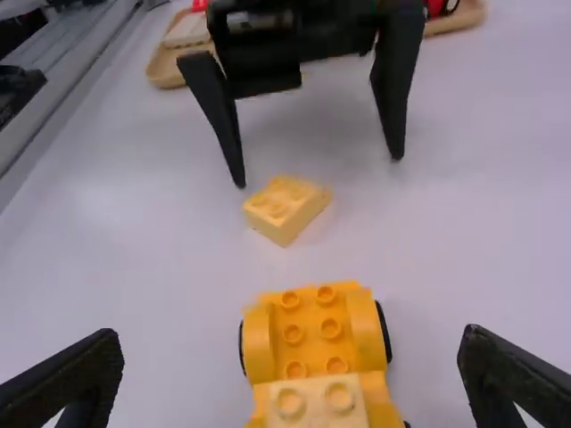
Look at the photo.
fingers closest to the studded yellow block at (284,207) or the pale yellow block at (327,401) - The pale yellow block
